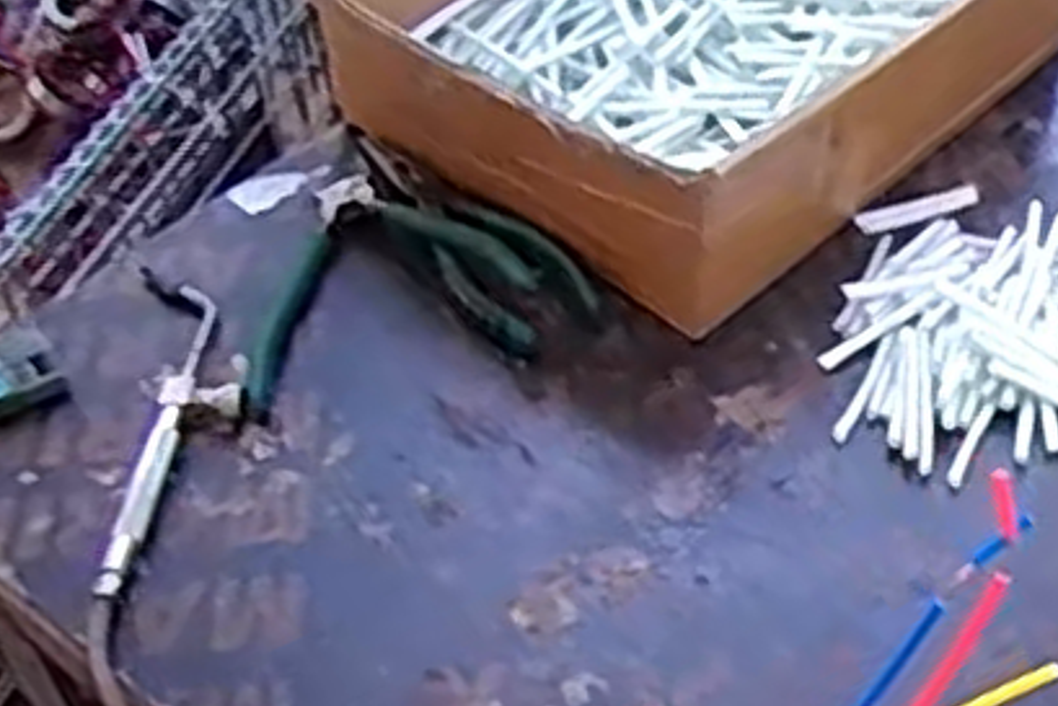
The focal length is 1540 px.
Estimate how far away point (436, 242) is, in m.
0.673
